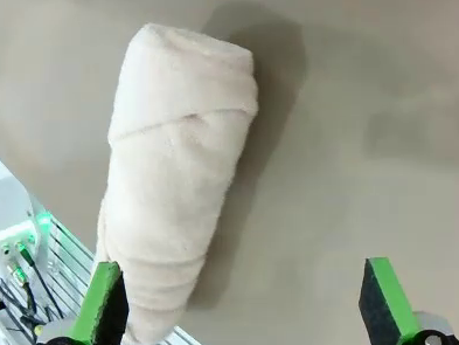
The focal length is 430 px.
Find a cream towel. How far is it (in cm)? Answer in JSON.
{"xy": [179, 193], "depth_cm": 23.0}
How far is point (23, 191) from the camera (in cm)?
69.3
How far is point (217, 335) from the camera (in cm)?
30.8
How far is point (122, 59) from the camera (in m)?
0.32
